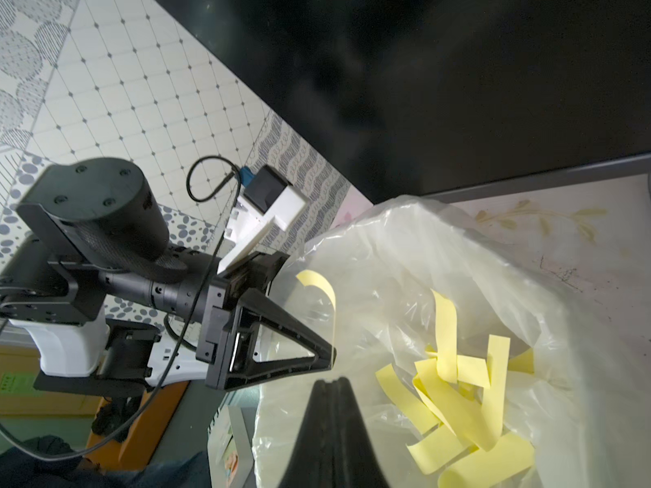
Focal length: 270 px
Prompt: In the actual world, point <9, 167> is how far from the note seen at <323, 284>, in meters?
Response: Looks like 0.637 meters.

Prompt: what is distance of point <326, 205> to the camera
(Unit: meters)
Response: Roughly 0.808 meters from the viewpoint.

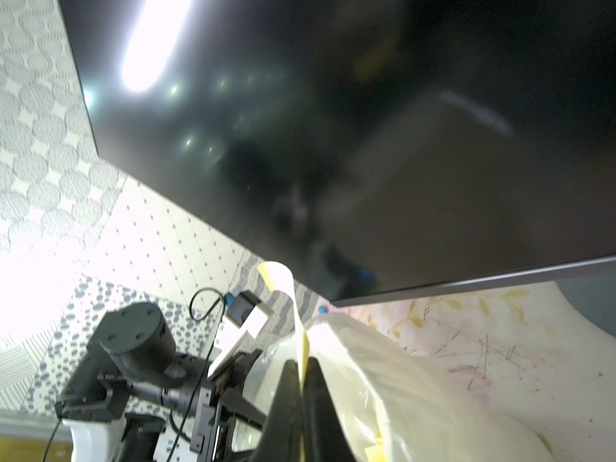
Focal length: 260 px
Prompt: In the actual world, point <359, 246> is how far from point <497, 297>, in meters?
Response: Looks like 0.284 meters.

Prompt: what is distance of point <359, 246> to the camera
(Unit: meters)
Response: Roughly 0.253 meters from the viewpoint.

